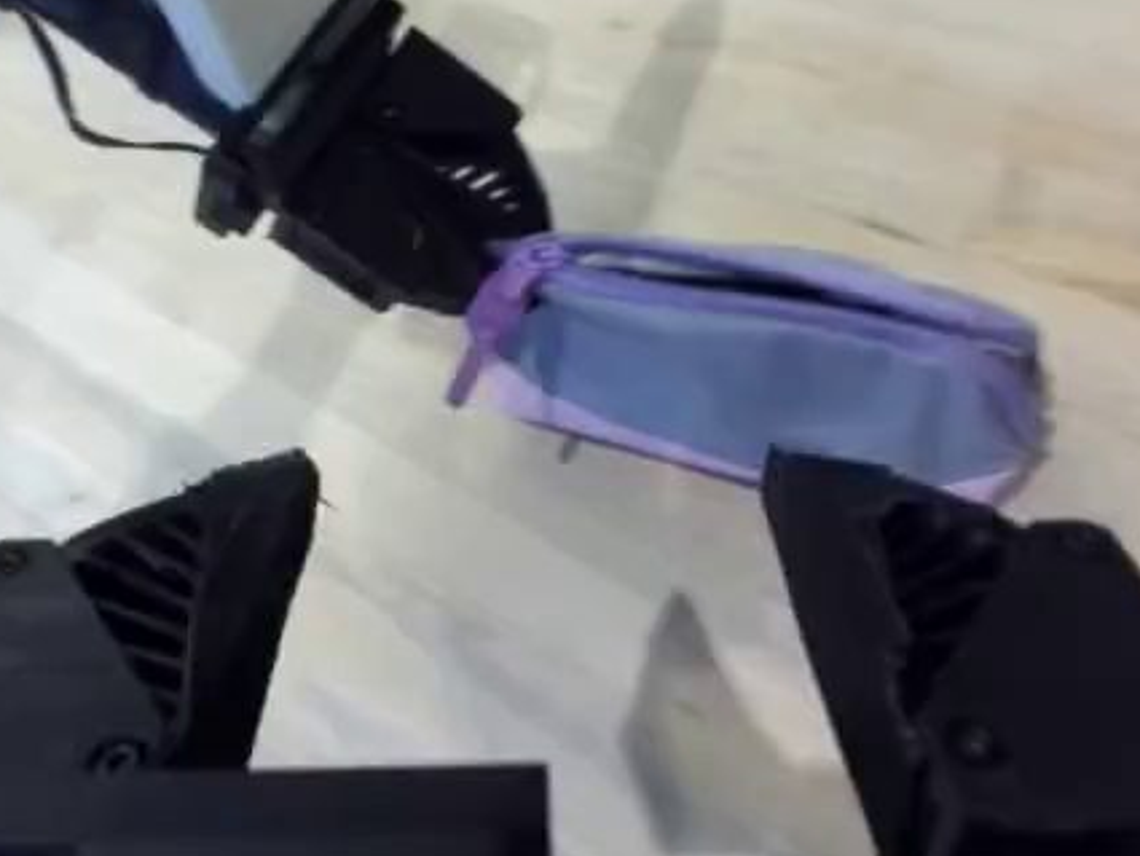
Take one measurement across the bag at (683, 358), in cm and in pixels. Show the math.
Actual size ≈ 20.6 cm
Edges: (469, 341), (1041, 387)
Size in the image = √((1041 - 469)² + (387 - 341)²) = 574 px
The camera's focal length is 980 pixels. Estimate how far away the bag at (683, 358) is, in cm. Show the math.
Distance = focal length · actual size / size in the image = 980 · 20.6 / 574 = 35.2 cm
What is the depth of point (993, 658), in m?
0.105
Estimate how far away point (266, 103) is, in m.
0.320
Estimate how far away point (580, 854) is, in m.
0.389
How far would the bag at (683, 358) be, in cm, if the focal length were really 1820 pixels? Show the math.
Distance = focal length · actual size / size in the image = 1820 · 20.6 / 574 = 65.3 cm
